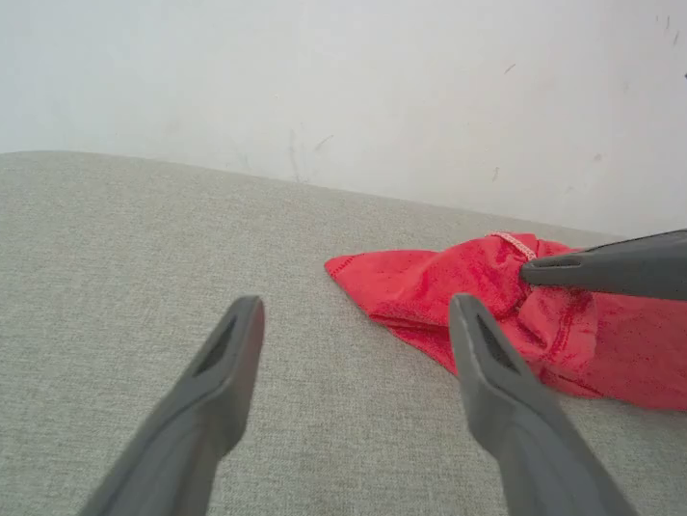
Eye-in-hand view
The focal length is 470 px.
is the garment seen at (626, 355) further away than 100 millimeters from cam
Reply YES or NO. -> YES
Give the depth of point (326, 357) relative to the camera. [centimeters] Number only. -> 25.0
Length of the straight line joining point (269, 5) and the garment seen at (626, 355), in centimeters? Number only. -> 47.1
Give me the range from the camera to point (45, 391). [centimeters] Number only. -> 21.9
